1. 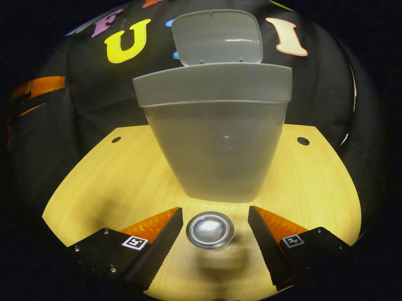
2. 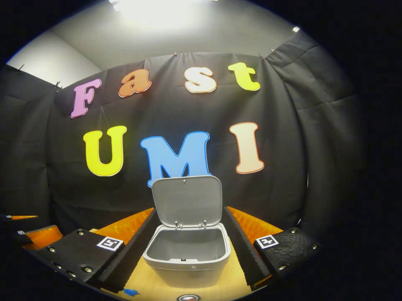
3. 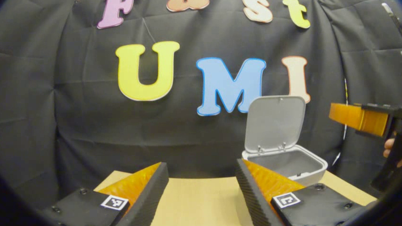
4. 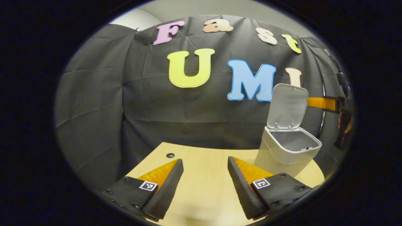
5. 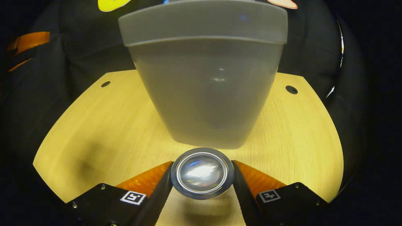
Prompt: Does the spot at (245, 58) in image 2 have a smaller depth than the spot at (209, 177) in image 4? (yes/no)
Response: No.

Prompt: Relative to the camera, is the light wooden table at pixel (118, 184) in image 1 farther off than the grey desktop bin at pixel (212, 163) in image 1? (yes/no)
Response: Yes.

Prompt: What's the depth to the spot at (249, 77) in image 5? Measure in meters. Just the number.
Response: 0.127

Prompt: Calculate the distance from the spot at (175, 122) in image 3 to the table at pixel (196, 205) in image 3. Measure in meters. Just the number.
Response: 0.471

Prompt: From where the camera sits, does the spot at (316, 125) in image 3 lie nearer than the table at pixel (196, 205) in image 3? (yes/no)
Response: No.

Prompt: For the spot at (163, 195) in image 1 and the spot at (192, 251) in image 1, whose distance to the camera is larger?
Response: spot at (163, 195) in image 1

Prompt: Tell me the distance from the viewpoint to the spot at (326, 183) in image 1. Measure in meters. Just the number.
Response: 0.238

